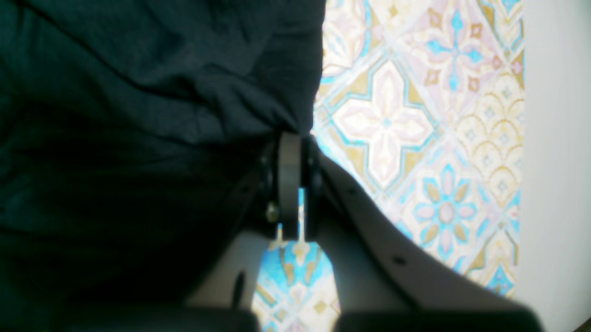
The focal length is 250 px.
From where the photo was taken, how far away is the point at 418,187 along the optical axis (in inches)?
7.72

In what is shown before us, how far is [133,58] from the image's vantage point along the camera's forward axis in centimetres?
12.3

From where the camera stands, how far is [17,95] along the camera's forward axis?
11.5cm

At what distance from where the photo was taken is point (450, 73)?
204 mm

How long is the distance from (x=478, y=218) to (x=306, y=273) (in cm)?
15.7

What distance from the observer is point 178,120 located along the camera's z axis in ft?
0.431

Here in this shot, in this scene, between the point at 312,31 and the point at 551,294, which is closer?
the point at 312,31

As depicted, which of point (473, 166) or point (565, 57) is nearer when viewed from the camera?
point (473, 166)

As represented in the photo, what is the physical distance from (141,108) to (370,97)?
144 millimetres

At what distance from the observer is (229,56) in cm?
13.8

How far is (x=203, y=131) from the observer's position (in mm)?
135

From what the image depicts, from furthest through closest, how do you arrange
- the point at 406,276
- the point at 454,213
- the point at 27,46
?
1. the point at 454,213
2. the point at 27,46
3. the point at 406,276

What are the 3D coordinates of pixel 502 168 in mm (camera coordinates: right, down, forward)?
(183, 2, 222)

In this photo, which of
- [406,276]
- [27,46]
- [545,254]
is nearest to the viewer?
[406,276]

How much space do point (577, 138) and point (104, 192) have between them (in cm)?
41.3

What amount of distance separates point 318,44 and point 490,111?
0.554 ft

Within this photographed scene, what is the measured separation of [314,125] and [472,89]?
0.481 ft

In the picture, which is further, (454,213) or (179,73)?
(454,213)

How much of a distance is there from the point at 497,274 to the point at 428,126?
0.490ft

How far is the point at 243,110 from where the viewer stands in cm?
13.9

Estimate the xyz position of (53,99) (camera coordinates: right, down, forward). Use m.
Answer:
(-0.114, -0.032, 0.117)

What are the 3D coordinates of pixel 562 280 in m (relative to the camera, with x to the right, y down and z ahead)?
(0.270, 0.115, 0.251)

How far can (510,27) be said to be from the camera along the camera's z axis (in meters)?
0.224
